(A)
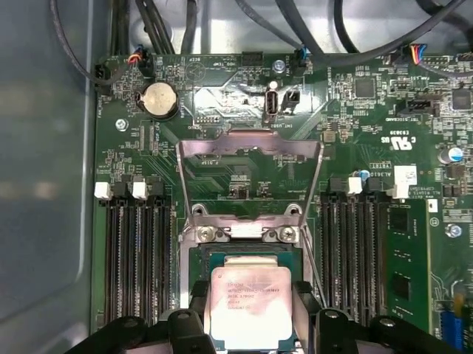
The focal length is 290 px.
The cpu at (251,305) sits 6.2 in from the camera.
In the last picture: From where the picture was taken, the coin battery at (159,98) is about 6.7 in away.
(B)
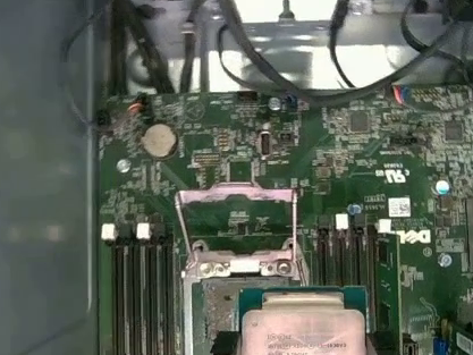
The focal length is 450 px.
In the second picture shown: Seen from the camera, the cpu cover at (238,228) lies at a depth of 10.8 in.
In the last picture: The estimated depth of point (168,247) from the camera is 10.8 in.
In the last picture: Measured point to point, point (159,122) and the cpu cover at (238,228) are 3.2 in apart.
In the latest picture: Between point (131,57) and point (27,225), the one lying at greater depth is point (131,57).
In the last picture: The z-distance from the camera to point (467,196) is 10.3 in.
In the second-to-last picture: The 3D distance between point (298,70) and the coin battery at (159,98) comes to 3.3 in.
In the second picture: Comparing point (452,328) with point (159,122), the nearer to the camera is point (452,328).
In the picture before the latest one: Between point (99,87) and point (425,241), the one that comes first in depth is point (425,241).
